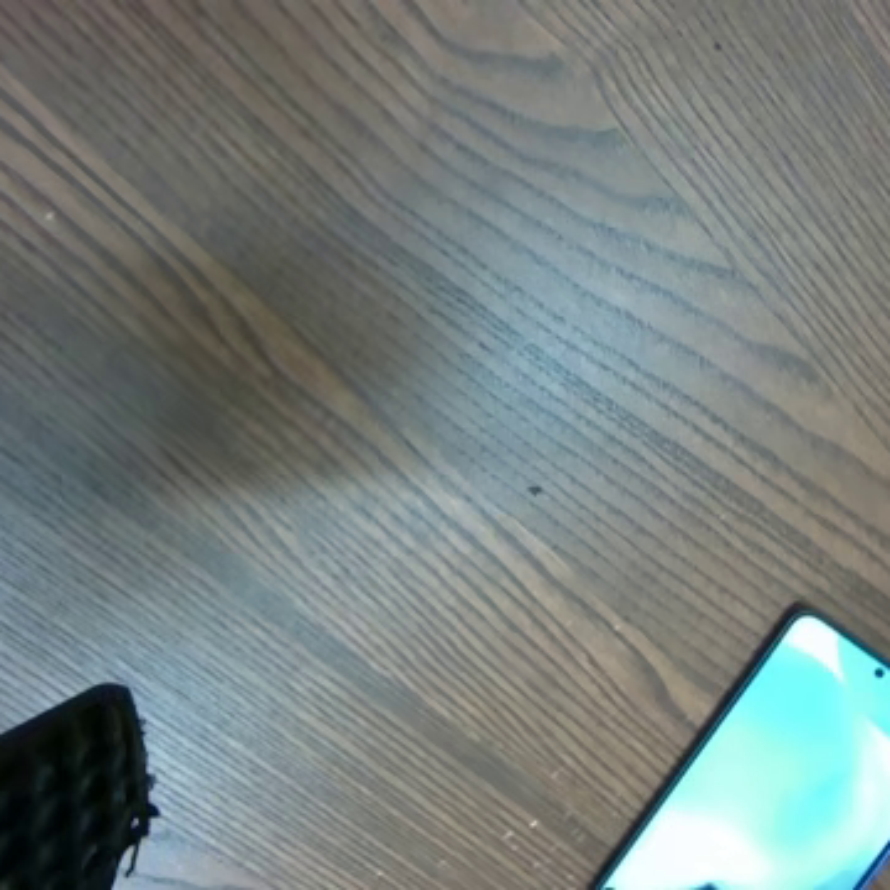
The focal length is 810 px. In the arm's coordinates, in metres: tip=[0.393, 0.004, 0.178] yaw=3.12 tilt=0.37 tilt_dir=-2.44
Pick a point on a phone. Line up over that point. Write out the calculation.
Phone: pixel (814, 770)
Going straight down, the gripper lands at: (382, 431)
Error right in the picture ≈ 0.181 m
Error up in the picture ≈ -0.159 m
Picture right, in the arm's axes = (cos(yaw), sin(yaw)) = (cos(3.12), sin(3.12)) = (-1.000, 0.022)
Picture up, in the arm's axes = (-sin(yaw), cos(yaw)) = (-0.022, -1.000)
Move = error right · picture right + error up · picture up = 0.181 · (-1.000, 0.022) + (-0.159) · (-0.022, -1.000) = (-0.178, 0.163) m
Goal = tip + move = (0.393, 0.004) + (-0.178, 0.163) = (0.215, 0.167) m
Distance to move = √((-0.178)² + 0.163²) = 0.241 m
Lined up already (within 0.02 m)? 0.241 ≥ 0.02, so no
